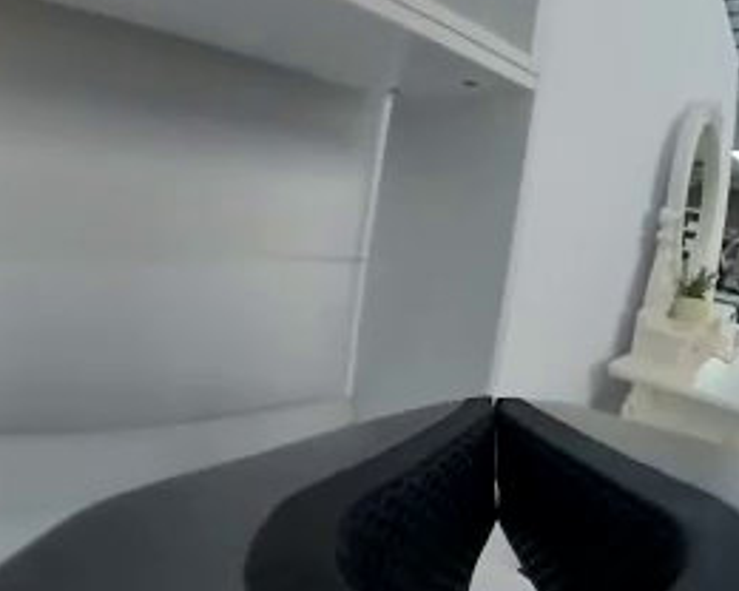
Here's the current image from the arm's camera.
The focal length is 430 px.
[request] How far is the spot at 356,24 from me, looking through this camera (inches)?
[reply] 11 in, roughly.
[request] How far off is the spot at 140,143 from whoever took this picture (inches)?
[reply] 17 in, roughly.
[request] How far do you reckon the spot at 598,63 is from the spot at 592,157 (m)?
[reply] The distance is about 0.21 m.
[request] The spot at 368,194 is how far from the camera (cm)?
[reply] I'd say 59 cm.
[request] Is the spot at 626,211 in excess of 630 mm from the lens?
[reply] Yep
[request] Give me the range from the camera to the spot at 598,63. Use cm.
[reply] Close to 74 cm.
